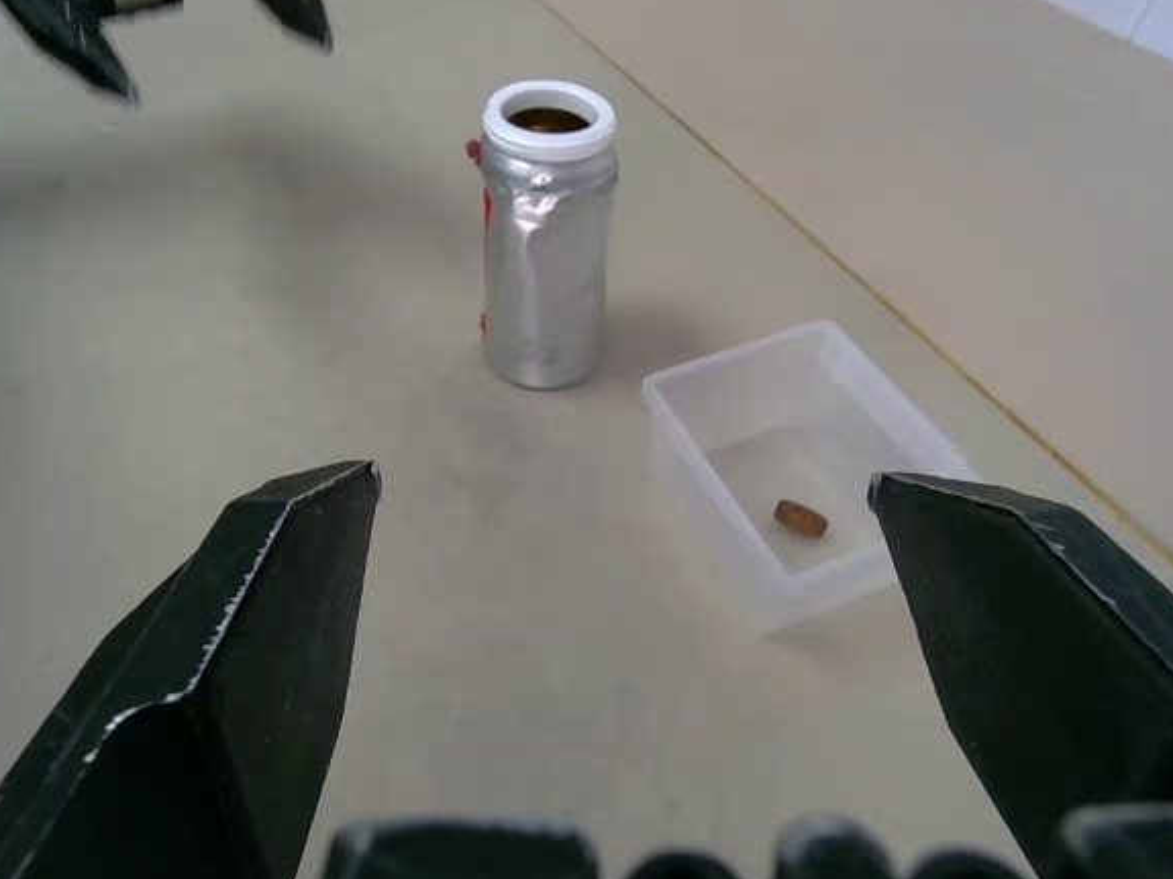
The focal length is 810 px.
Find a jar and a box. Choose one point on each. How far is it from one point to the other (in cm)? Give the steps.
Jar: pixel (545, 233), depth ≈ 27.8 cm
Box: pixel (737, 406), depth ≈ 29.5 cm
Gap across the image ≈ 9.2 cm
Depth gap = 29.5 - 27.8 = 1.7 cm
Total distance = √(gap across the image² + depth gap²) = √(9.2² + 1.7²) = 9.4 cm
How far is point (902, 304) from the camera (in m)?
0.363
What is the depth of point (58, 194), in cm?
38.7
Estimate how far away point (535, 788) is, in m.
0.212
